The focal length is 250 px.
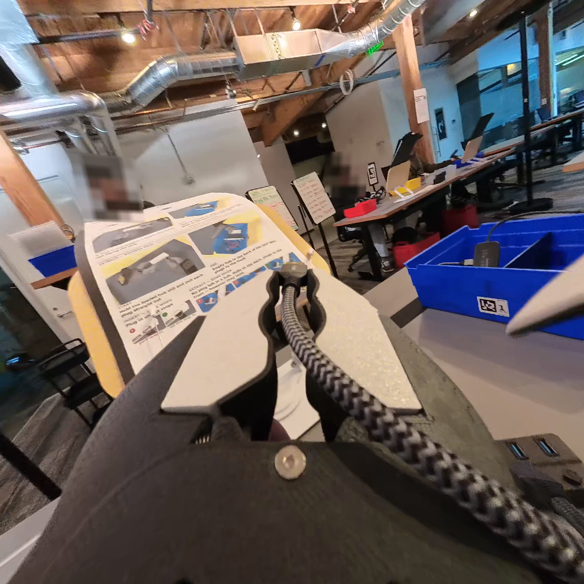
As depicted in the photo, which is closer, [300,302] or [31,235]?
[300,302]

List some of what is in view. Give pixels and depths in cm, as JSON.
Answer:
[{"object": "blue plastic bin", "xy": [458, 284], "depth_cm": 41.3}, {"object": "white code sticker", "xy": [493, 306], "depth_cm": 38.6}, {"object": "white laminated instruction sheet", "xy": [177, 259], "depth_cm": 37.6}, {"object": "whiteboard", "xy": [314, 197], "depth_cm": 167.5}]

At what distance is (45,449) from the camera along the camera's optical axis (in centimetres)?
209.2

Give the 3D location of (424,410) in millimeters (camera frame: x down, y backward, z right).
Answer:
(30, -62, 34)

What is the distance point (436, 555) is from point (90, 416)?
3219 mm

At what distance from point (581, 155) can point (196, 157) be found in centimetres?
448.6

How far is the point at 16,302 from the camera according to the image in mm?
3213

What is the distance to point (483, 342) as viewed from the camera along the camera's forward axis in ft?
1.213

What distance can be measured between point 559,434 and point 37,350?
5065 millimetres

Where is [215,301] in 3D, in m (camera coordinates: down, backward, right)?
(0.013, -0.342, -0.107)

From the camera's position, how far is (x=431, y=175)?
293.1 cm

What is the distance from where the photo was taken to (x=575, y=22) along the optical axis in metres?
4.410

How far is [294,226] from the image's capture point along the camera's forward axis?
1569mm

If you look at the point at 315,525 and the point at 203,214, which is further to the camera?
the point at 203,214

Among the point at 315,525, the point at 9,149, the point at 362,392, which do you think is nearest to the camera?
the point at 315,525

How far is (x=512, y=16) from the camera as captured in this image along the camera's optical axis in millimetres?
2301

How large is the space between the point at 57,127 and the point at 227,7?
202.4 centimetres

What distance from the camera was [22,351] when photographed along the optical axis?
3443 millimetres
